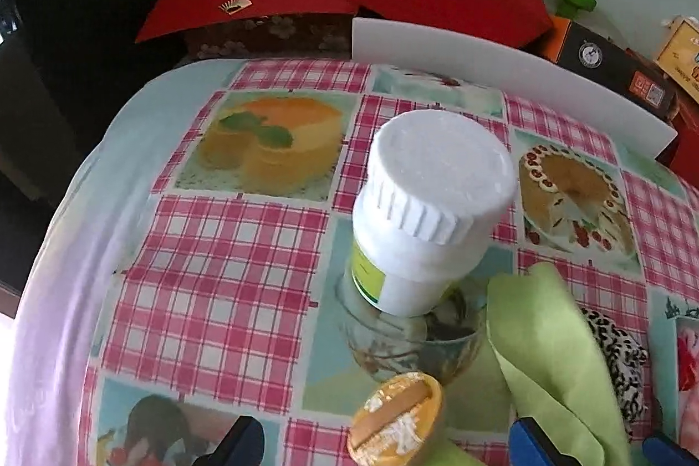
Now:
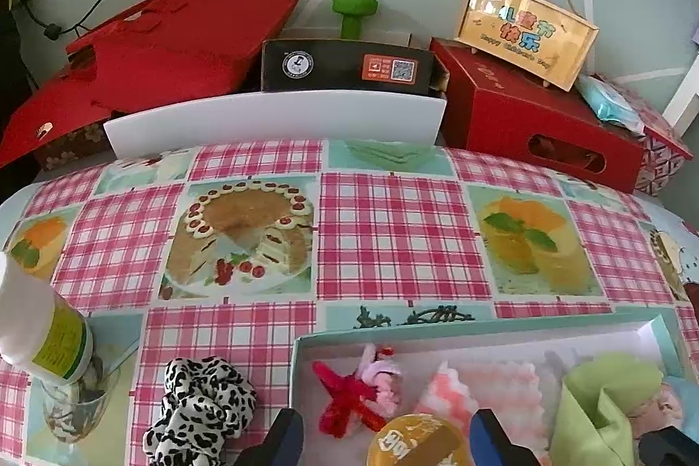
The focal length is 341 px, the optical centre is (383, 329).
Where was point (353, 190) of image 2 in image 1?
[642, 193]
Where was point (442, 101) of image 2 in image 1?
[674, 131]
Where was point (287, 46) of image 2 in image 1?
[585, 35]
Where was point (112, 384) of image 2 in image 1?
[482, 323]
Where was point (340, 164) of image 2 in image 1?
[627, 164]
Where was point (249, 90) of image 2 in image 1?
[535, 54]
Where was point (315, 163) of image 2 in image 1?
[611, 156]
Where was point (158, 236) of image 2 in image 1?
hidden
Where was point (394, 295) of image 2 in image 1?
[679, 292]
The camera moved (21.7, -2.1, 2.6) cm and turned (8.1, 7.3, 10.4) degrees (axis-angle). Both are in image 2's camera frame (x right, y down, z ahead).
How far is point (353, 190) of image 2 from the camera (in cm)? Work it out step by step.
Match in image 1: (642, 193)
Lens distortion: too large to triangulate
Estimated depth ≈ 26.1 cm
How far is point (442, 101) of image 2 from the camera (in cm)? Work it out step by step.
Match in image 1: (674, 131)
Lens distortion: too large to triangulate
Estimated depth ≈ 30.1 cm
